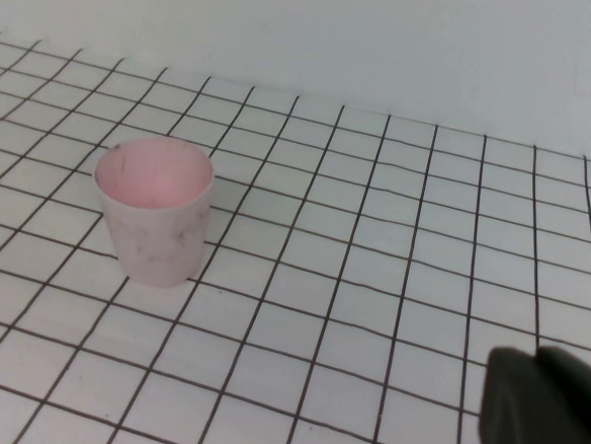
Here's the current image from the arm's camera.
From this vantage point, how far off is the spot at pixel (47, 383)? 36.5 cm.
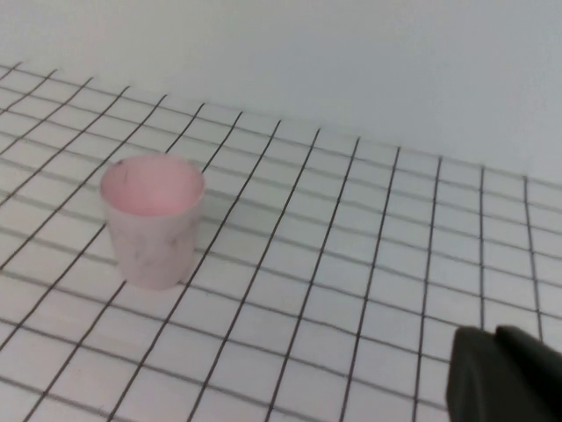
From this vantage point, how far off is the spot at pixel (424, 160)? 60.1 cm.
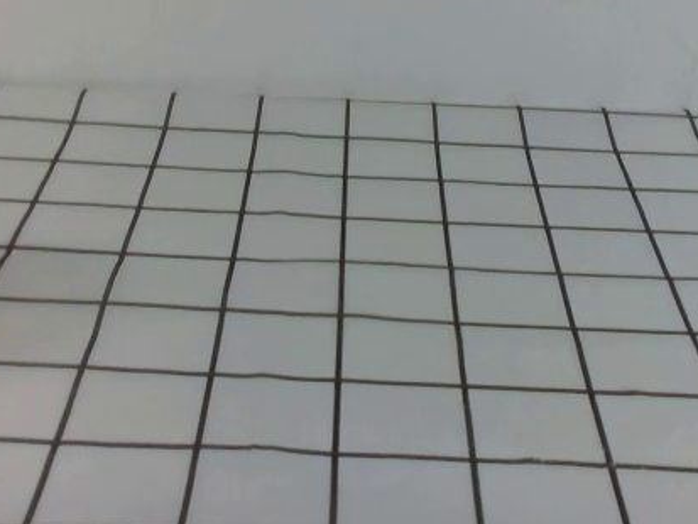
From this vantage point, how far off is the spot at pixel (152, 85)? 56.3 cm.
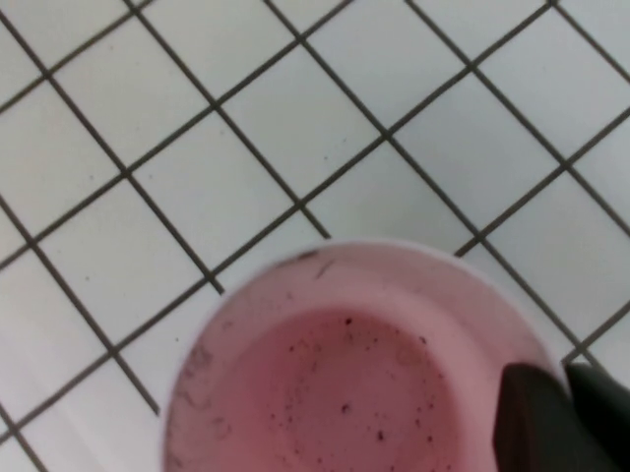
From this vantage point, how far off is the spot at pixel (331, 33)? 21.9 cm.
